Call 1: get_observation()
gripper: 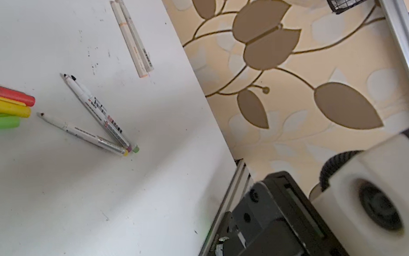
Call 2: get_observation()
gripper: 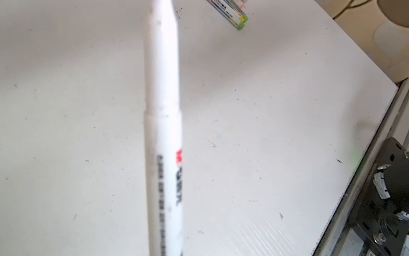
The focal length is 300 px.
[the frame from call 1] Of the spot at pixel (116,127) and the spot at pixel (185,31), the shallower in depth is the spot at pixel (116,127).
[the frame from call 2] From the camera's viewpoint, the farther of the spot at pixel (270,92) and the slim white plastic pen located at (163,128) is the spot at pixel (270,92).
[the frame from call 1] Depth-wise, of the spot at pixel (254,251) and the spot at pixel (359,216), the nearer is the spot at pixel (359,216).
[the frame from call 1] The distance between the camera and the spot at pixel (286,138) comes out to 31 inches.
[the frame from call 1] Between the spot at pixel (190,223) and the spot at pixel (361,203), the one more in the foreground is the spot at pixel (361,203).
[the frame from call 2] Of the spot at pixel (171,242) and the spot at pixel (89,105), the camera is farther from the spot at pixel (89,105).
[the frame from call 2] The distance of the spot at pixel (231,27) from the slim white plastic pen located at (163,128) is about 16 inches.
